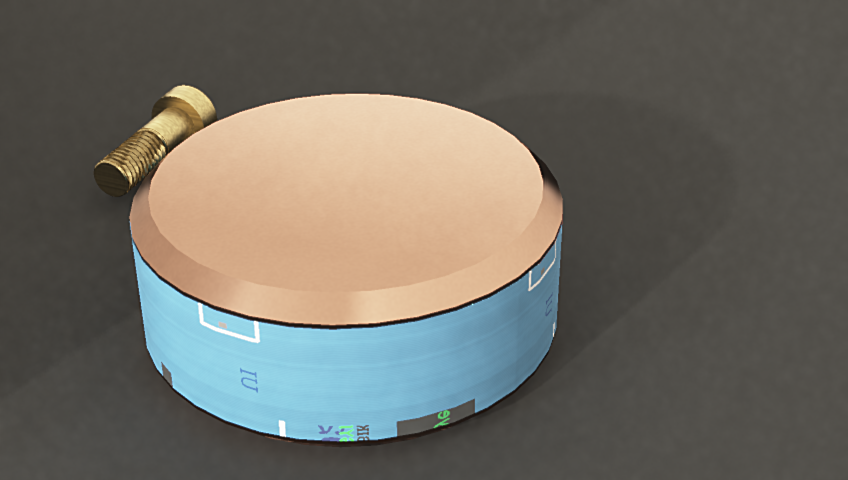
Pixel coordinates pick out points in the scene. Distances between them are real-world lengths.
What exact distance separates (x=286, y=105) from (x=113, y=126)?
0.086 metres

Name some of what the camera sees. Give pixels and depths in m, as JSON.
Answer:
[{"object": "bolt", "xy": [155, 139], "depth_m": 0.336}]

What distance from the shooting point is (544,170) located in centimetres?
27.6

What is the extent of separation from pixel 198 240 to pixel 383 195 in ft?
0.122

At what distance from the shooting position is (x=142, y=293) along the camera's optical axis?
26.4cm

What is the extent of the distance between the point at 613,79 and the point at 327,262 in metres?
0.167

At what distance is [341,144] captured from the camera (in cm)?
28.3

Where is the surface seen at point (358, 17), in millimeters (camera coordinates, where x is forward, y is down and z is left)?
(426, -69, 20)

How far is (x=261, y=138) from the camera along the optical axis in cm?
28.6

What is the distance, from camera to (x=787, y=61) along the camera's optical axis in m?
0.398

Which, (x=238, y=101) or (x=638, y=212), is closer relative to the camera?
(x=638, y=212)

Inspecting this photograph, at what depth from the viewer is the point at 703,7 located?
432 millimetres

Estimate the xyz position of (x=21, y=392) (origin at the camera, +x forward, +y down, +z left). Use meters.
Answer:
(0.271, 0.030, 0.079)

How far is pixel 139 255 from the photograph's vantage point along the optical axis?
257 millimetres

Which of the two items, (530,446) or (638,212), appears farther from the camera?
(638,212)

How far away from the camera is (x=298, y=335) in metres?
0.239

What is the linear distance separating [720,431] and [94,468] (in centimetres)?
11.7

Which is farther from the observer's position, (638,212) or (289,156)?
(638,212)
